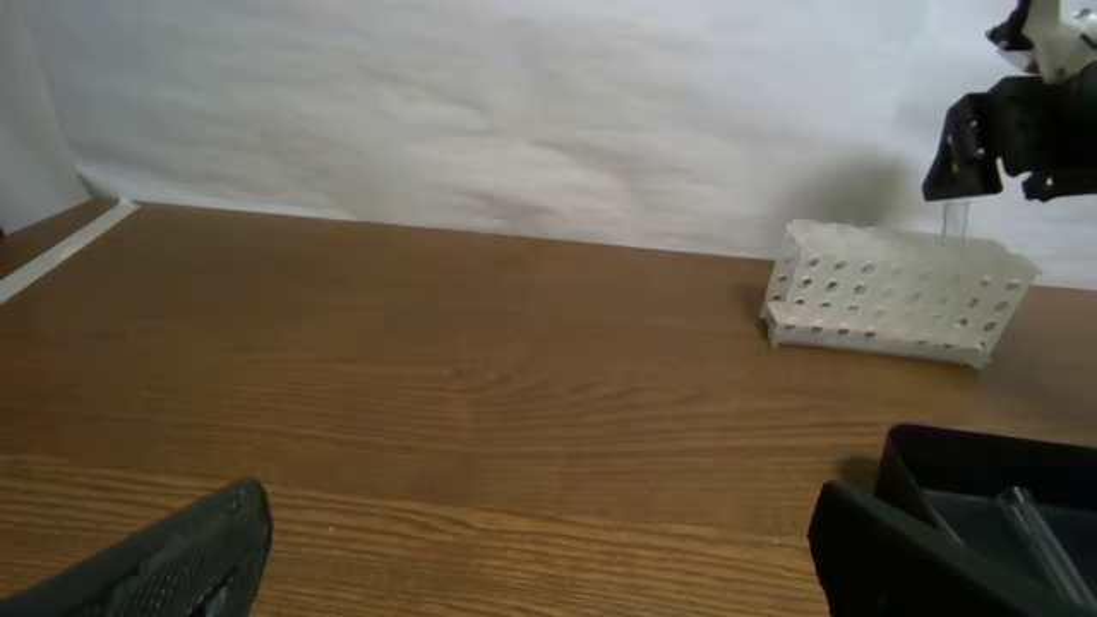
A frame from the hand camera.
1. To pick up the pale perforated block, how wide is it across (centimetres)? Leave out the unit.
10.1
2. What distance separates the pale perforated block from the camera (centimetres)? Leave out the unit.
44.2
